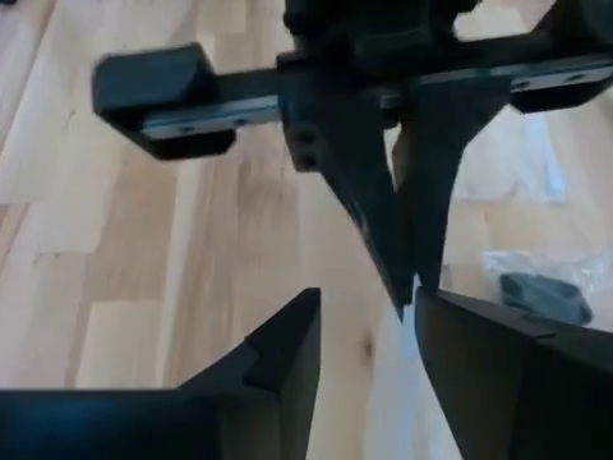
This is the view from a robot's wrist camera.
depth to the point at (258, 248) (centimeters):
27.9
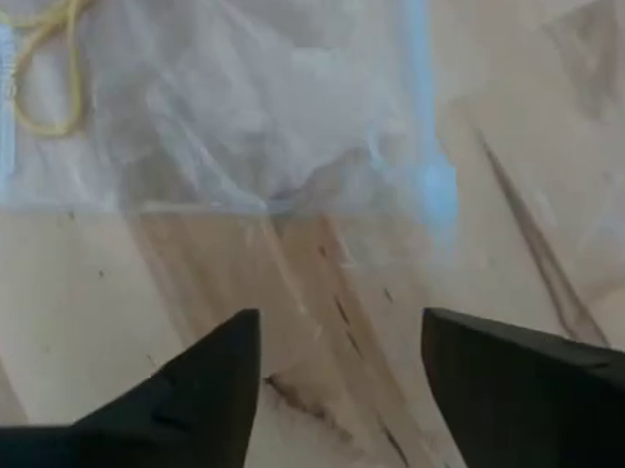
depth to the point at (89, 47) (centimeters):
13.5
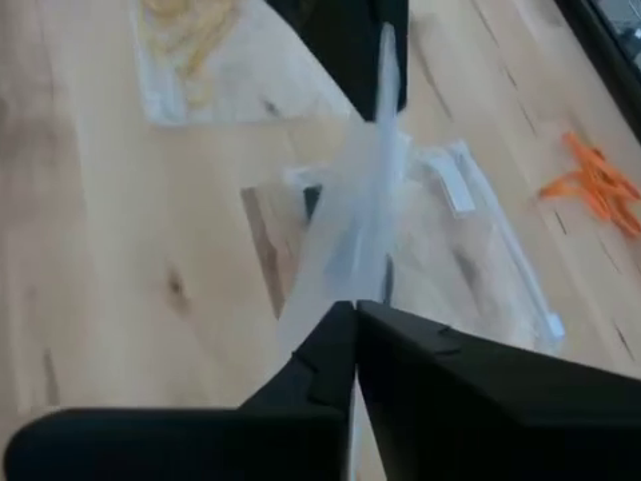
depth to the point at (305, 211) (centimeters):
28.0
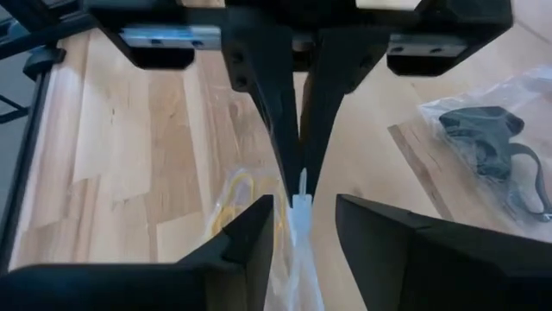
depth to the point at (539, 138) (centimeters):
22.1
